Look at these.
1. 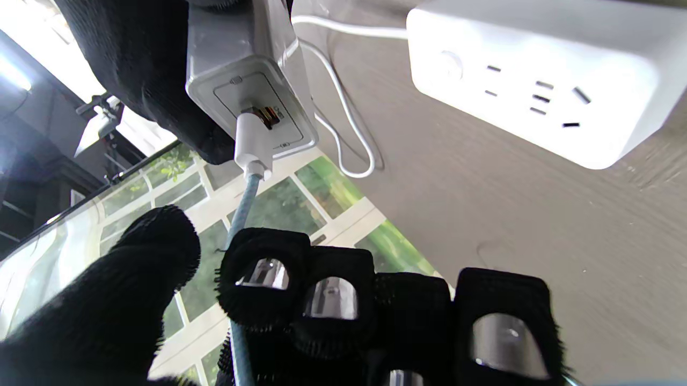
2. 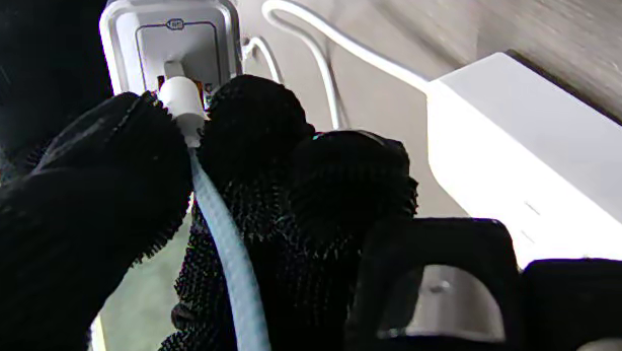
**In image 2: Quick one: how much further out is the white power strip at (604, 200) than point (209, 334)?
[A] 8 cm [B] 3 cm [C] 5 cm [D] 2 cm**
C

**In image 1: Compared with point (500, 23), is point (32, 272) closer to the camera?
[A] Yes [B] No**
B

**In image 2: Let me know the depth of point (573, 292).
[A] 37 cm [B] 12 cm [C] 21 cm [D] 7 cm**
D

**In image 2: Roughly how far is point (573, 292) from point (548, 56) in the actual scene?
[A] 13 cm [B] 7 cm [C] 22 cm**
A

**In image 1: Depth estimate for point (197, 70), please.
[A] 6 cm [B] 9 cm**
B

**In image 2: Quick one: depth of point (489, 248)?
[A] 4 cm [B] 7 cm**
B

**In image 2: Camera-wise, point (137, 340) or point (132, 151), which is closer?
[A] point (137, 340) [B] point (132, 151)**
B

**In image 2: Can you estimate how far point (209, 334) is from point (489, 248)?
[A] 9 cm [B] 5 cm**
B

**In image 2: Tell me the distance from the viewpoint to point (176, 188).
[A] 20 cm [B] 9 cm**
B

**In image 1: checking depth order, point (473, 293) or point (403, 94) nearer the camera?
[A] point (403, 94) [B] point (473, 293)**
B

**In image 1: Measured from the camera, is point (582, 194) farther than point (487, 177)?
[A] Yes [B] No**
B

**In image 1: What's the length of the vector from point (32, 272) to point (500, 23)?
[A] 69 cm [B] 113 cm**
B

